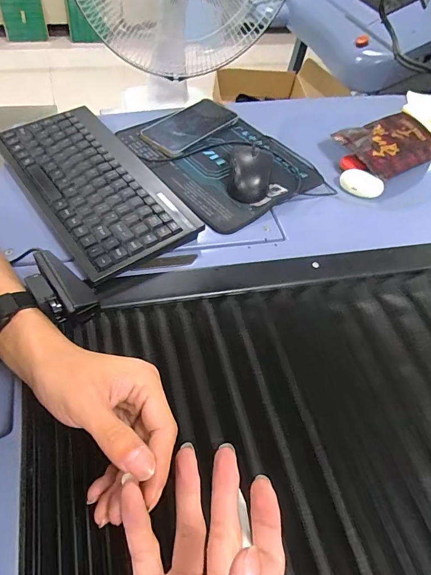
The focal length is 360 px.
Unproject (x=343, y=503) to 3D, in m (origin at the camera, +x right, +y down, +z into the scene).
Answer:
(0.107, 0.184, 0.313)

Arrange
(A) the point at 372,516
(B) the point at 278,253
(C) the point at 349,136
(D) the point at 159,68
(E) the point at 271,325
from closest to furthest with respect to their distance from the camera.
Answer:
(A) the point at 372,516, (E) the point at 271,325, (B) the point at 278,253, (C) the point at 349,136, (D) the point at 159,68

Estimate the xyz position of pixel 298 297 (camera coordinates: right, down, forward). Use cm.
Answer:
(9.2, 1.2, 42.2)

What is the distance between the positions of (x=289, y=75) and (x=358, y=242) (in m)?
0.978

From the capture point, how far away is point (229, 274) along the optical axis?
416 millimetres

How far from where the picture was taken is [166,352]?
0.372 metres

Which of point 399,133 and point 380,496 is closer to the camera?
point 380,496

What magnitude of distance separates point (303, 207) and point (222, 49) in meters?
0.604

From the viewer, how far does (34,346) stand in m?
0.243

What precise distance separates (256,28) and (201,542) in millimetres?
975

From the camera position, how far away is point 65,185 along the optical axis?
429 millimetres

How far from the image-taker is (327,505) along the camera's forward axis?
1.028ft

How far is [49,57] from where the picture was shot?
7.397 ft

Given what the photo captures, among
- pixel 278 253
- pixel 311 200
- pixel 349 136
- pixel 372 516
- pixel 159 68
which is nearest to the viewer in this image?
pixel 372 516

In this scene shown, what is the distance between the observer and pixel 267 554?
20.6cm

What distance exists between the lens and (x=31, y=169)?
1.441 ft

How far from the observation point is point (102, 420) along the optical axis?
210 mm

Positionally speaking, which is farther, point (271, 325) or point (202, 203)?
point (202, 203)

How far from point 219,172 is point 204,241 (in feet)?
0.450

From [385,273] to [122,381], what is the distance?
0.358m

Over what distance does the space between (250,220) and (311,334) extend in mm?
165

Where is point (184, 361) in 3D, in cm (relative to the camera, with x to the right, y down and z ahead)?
(-3.3, 7.7, 37.2)
